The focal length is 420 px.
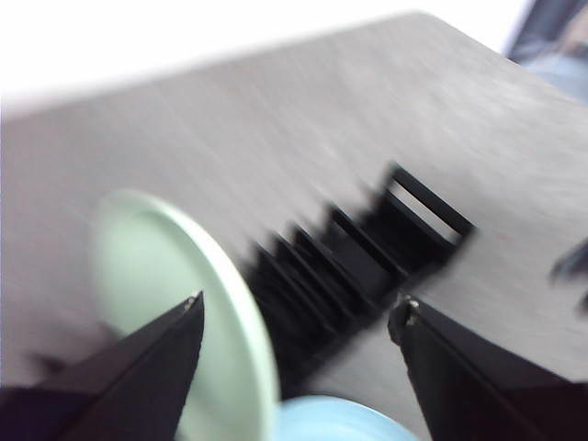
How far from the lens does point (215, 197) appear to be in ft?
1.77

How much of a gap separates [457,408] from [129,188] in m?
0.51

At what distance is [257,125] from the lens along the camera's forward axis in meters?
0.65

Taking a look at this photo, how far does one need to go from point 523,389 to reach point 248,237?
0.45 meters

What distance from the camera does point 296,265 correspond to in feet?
1.31

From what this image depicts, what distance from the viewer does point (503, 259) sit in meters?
0.53

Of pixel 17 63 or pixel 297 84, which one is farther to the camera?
pixel 297 84

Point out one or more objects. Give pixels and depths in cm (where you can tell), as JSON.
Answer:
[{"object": "rack", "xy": [358, 253]}, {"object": "blue plate", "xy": [331, 424], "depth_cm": 37.4}, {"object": "green plate", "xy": [175, 286], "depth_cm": 31.7}]

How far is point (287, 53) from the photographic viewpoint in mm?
802

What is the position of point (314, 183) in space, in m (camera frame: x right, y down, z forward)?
(0.019, -0.053, 0.582)

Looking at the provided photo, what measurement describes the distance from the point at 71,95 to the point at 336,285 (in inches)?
19.87

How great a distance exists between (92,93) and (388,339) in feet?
1.82

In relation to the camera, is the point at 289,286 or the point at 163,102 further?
the point at 163,102

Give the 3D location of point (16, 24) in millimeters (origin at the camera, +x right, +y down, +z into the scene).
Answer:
(-352, -244, 514)

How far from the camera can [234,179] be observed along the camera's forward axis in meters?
0.57

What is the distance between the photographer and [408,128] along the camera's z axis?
0.69 metres

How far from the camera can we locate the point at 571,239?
568 millimetres

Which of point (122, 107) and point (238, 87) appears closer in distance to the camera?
point (122, 107)
